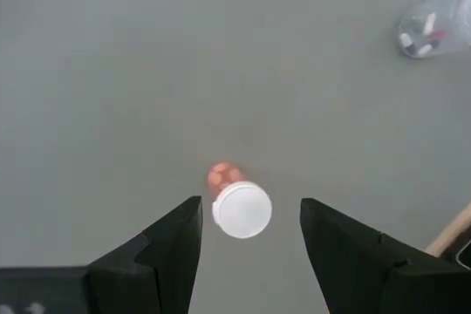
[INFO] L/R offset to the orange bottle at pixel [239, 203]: Left 0.2 inches.
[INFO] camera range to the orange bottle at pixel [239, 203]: 5.2 inches.
